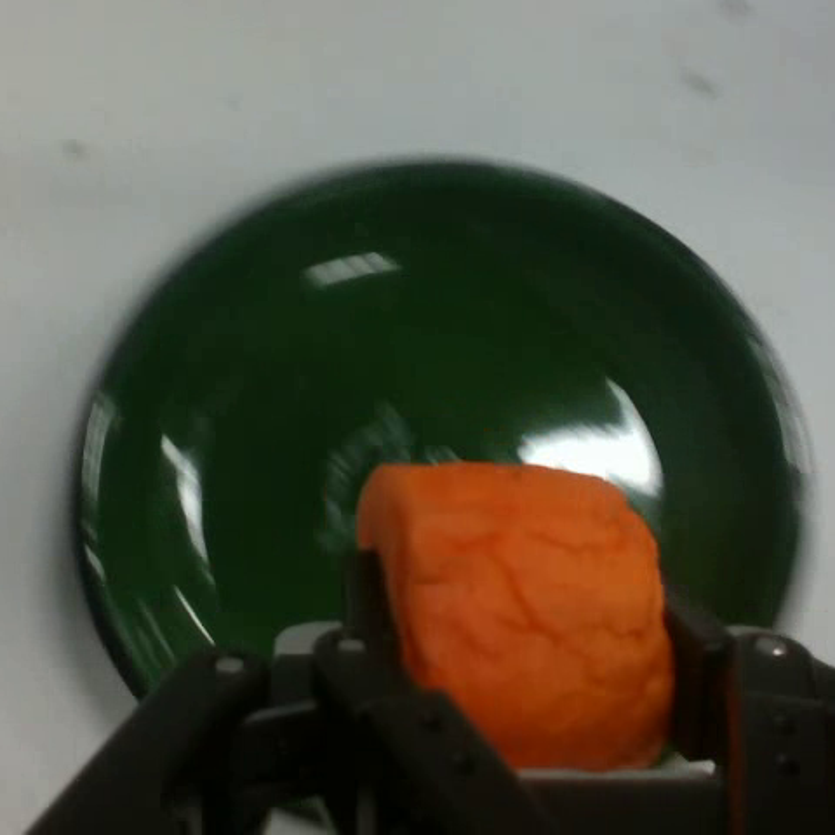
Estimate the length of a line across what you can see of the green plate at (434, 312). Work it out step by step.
True size ≈ 22.8 cm
Opposite edges: (82, 449), (775, 372)
Size in pixels = √((775 - 82)² + (449 - 372)²) = 697 px
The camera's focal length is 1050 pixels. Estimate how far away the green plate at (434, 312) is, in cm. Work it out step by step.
Depth = focal length × true size / size in pixels = 1050 × 22.8 / 697 = 34.3 cm
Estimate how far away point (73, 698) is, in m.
0.332
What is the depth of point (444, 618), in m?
0.144
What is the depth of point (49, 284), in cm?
37.7
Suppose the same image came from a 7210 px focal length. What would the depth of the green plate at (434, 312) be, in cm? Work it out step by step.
Depth = focal length × true size / size in pixels = 7210 × 22.8 / 697 = 235.9 cm
